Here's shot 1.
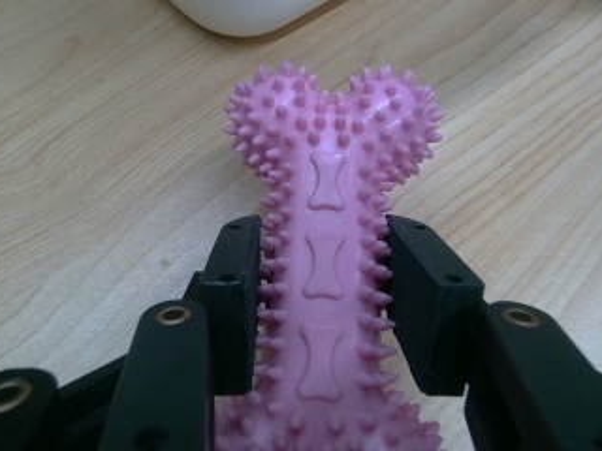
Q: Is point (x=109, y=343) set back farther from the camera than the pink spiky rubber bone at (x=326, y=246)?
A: yes
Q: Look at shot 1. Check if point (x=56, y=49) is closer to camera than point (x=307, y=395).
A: no
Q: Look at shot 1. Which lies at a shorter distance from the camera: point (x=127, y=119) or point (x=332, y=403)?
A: point (x=332, y=403)
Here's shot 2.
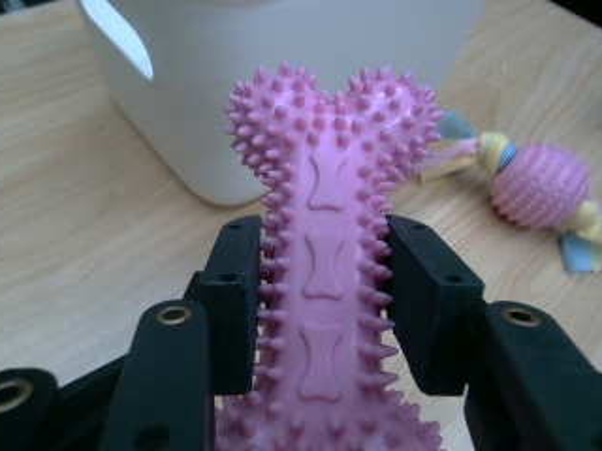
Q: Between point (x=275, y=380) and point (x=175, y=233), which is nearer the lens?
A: point (x=275, y=380)
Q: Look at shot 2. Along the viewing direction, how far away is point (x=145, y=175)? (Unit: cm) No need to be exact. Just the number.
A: 28
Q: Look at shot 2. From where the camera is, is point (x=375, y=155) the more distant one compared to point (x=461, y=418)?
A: no
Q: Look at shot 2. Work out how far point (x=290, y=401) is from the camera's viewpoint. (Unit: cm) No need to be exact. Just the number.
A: 7
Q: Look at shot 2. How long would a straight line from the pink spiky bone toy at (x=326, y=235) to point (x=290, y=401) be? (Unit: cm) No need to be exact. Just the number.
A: 3
